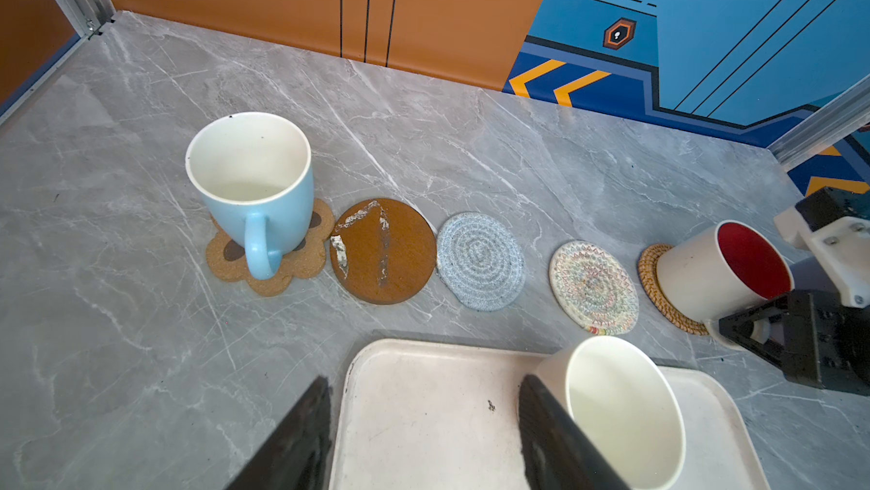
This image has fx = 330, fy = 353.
Fingertips to the bare brown disc: how far?
24.1 cm

How much lateral travel brings the tool tip in line with the blue mug at 254,186?
left: 15.5 cm

Should the end effector go left or right so it's aligned with the red-lined mug at 713,276?
right

Tell me the along-axis distance from the gripper's tips to the red-lined mug at 713,276.
19.7 cm

